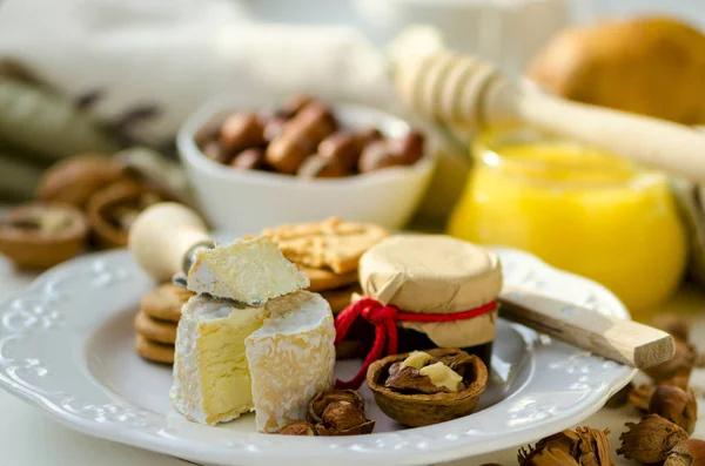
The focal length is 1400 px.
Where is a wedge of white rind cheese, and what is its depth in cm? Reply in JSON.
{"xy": [290, 358], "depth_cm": 44.5}
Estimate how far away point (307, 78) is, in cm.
67.7
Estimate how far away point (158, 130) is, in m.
0.70
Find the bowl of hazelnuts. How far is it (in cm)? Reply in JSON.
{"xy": [302, 163], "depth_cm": 60.5}
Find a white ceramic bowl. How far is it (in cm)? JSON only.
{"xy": [297, 193], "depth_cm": 58.6}
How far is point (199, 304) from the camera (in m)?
0.46
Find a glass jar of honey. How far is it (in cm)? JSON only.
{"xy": [575, 213], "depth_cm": 56.1}
